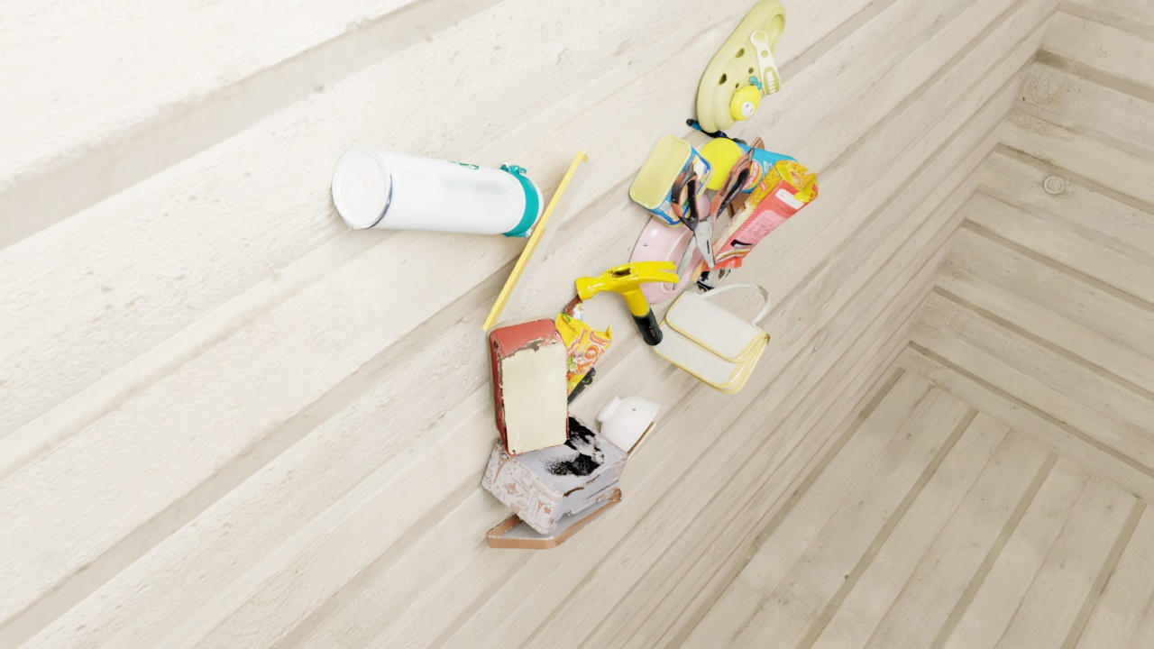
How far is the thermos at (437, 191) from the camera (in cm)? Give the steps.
Edge pixels: (331, 186), (542, 198)
Real size parallel to the image plane ~ 19.2 cm
Size in the image = sqrt((542 - 331)**2 + (198 - 186)**2) = 211 px
Focal length ~ 830 px
Distance from the camera = focal length * real size / size in the image = 830 * 19.2 / 211 = 75.5 cm
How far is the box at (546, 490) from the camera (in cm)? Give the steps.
Edge pixels: (481, 482), (618, 482)
Real size parallel to the image plane ~ 19.7 cm
Size in the image = 618 - 481 = 137 px
Distance from the camera = focal length * real size / size in the image = 830 * 19.7 / 137 = 119.4 cm
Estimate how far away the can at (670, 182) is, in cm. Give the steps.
Edge pixels: (697, 150), (655, 218)
Real size parallel to the image plane ~ 10.4 cm
Size in the image = sqrt((697 - 655)**2 + (218 - 150)**2) = 80 px
Distance from the camera = focal length * real size / size in the image = 830 * 10.4 / 80 = 107.9 cm
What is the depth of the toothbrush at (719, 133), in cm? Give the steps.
Edge pixels: (686, 119), (746, 145)
Real size parallel to the image plane ~ 9.0 cm
Size in the image = sqrt((746 - 686)**2 + (145 - 119)**2) = 65 px
Distance from the camera = focal length * real size / size in the image = 830 * 9.0 / 65 = 114.9 cm
